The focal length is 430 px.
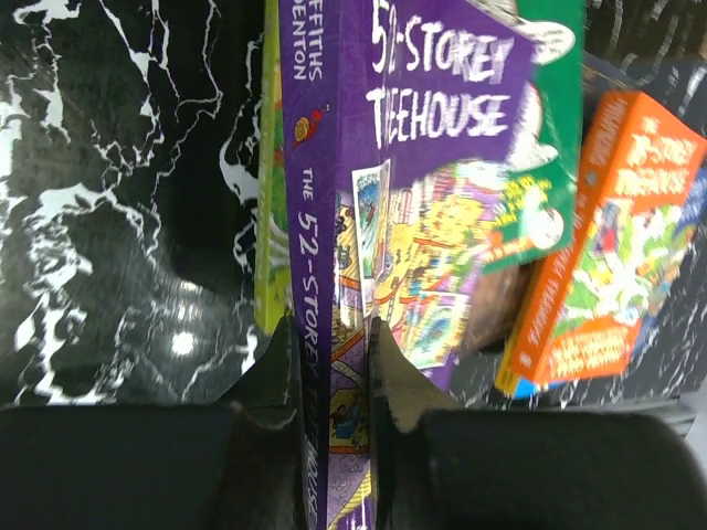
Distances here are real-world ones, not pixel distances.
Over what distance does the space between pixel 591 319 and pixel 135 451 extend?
340mm

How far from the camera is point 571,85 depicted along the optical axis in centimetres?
22.4

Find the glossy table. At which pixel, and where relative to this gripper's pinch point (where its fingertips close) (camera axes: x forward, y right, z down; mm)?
(182, 342), offset (95, -96, 23)

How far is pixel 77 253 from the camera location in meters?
0.20

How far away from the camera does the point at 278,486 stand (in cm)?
6.9

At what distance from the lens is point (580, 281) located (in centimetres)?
28.8

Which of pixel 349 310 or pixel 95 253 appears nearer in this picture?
pixel 349 310

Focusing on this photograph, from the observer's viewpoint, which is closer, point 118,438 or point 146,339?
point 118,438

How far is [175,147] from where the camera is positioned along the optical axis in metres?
0.21

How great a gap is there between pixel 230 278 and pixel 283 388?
171mm

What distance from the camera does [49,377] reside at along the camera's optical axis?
0.708ft

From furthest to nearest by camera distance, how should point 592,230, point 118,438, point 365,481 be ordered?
1. point 592,230
2. point 365,481
3. point 118,438

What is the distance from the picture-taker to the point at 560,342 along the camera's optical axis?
0.30 meters

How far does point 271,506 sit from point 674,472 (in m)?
0.06

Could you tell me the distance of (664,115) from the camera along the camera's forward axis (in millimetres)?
274

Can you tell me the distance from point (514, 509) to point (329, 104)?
0.09 m

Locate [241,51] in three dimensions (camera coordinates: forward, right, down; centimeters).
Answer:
(20.9, -5.6, -10.6)

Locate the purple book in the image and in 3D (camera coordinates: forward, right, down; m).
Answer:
[442,99], at (0.160, 0.033, -0.063)

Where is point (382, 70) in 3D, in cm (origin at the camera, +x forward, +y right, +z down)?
(10.2, 0.7, -4.7)
